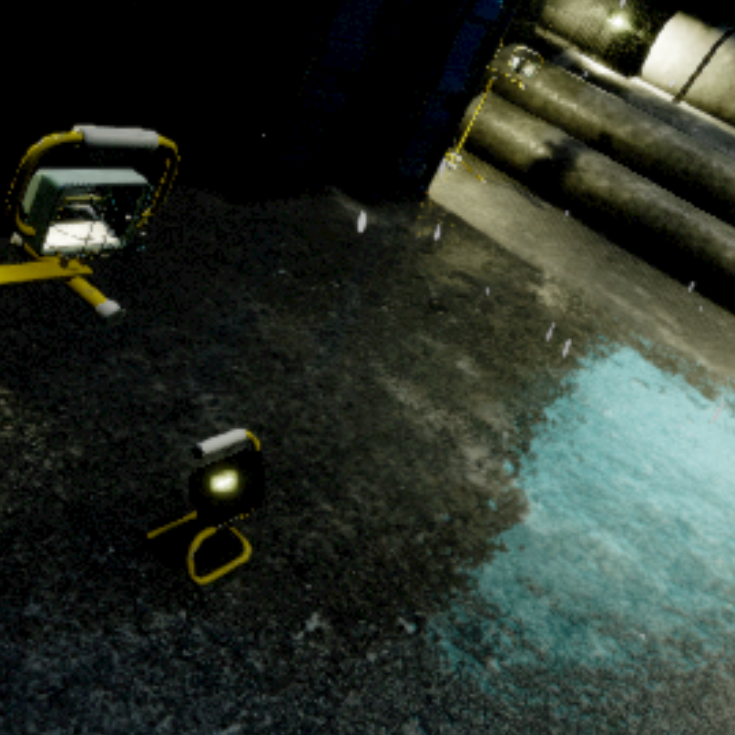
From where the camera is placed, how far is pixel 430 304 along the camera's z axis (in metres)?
7.36

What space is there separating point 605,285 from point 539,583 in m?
5.92

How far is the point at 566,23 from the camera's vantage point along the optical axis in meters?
15.3

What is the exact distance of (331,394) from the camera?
5.54 m

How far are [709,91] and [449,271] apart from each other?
11.1m

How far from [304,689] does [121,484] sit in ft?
4.01

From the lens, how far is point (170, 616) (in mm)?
3729

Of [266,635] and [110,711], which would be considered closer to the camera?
[110,711]

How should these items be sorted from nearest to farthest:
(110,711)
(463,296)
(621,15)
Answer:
1. (110,711)
2. (463,296)
3. (621,15)

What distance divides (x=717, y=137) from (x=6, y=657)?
524 inches

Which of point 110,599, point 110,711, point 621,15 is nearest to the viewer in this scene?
point 110,711

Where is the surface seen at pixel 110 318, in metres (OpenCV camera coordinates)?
(-0.71, -0.16, 2.62)

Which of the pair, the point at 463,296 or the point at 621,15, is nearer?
the point at 463,296

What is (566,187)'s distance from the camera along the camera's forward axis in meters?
12.2

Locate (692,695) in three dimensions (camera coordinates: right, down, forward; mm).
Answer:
(1629, 1575, 4498)

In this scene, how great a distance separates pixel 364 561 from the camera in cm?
440

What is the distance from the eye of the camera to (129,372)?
16.2ft

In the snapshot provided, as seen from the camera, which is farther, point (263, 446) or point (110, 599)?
point (263, 446)

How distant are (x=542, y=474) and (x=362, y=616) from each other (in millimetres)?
2018

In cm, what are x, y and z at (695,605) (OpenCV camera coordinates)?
(191, 133, 516)

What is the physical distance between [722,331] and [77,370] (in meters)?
8.09

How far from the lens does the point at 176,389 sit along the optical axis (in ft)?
16.3

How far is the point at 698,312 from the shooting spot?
1067 cm
